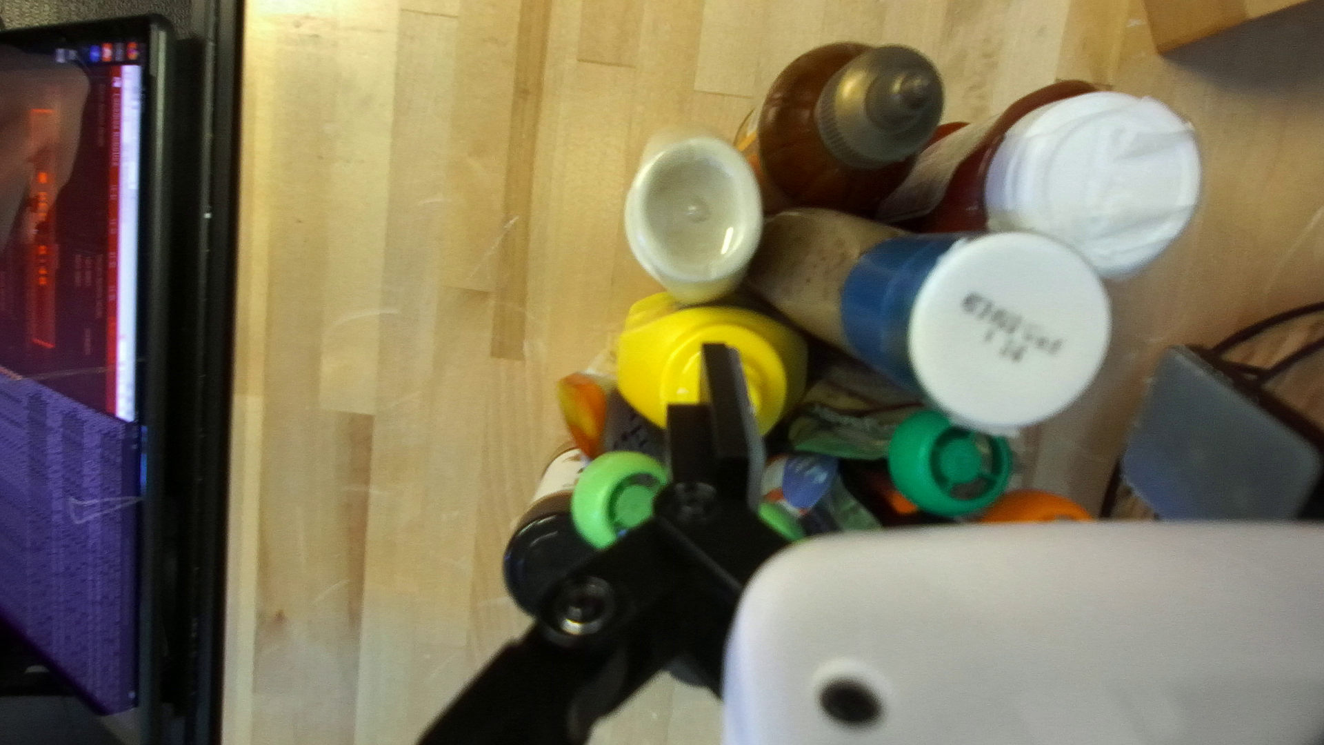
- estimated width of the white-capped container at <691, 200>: 4.2 cm.
